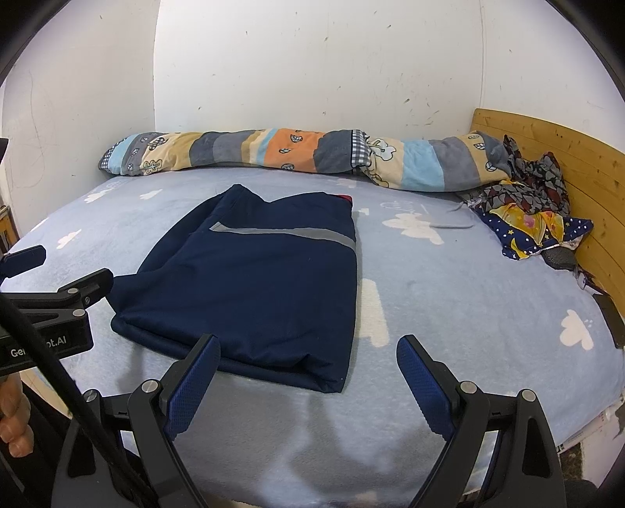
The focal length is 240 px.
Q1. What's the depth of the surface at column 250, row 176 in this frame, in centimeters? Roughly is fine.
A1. 69 cm.

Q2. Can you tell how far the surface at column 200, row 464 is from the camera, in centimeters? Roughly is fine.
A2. 13 cm.

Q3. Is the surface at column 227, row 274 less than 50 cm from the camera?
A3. Yes.

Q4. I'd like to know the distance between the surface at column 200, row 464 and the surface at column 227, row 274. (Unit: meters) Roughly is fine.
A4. 0.20 m.

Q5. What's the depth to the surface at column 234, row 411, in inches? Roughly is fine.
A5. 7 in.

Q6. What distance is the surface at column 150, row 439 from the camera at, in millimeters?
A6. 42 mm.

